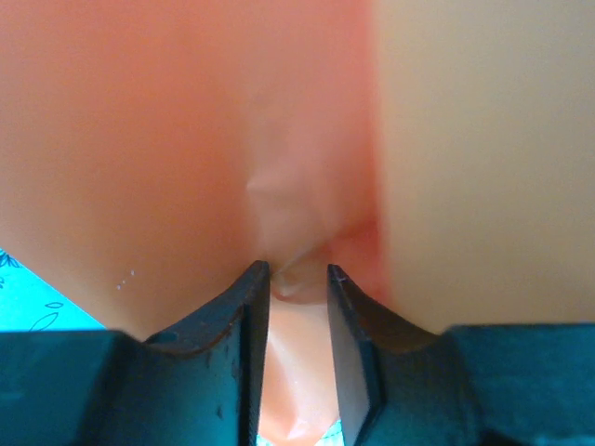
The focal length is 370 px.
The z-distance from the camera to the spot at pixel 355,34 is 12.0cm.
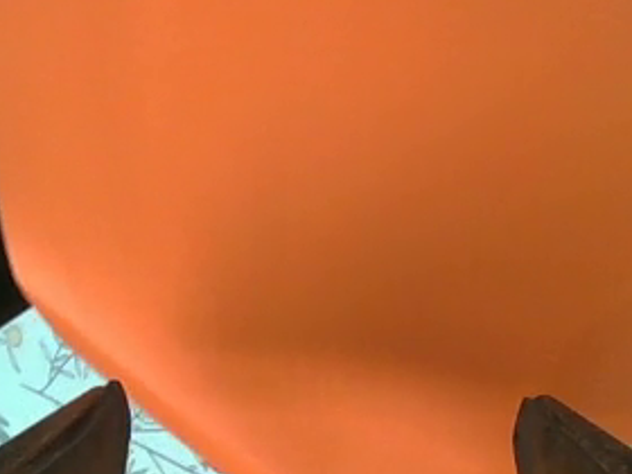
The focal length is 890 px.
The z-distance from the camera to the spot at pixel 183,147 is 15.5cm.
